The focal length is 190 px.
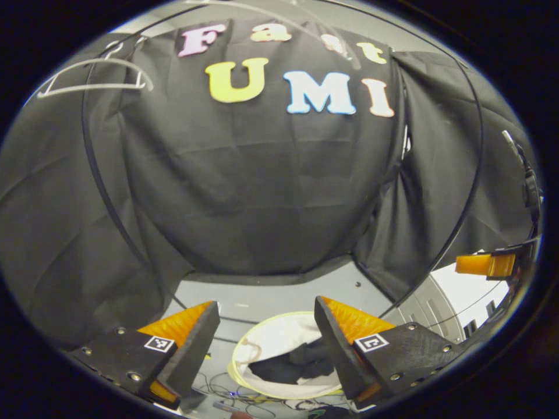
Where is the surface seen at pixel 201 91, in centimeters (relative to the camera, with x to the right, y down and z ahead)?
(-36.8, -67.5, 68.7)

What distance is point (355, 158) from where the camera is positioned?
913 mm

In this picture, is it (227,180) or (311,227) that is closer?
(227,180)

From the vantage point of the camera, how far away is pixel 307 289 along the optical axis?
3.255 feet

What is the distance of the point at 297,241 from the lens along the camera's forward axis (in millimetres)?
1060

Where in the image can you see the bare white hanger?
[94,75]

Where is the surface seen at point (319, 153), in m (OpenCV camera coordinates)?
(0.203, -0.315, 0.883)

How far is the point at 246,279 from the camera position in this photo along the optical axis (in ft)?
3.552

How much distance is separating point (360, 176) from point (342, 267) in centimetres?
66.6

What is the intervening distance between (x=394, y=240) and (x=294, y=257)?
2.214ft

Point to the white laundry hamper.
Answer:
[271,337]

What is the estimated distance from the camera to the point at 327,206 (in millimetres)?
989

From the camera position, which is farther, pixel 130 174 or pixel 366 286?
pixel 366 286

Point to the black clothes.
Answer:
(294,366)

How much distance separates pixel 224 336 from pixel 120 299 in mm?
579

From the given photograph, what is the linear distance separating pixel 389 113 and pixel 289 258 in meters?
1.215

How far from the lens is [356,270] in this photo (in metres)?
1.093

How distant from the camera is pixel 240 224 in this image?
970 millimetres

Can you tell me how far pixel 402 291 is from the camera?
872mm
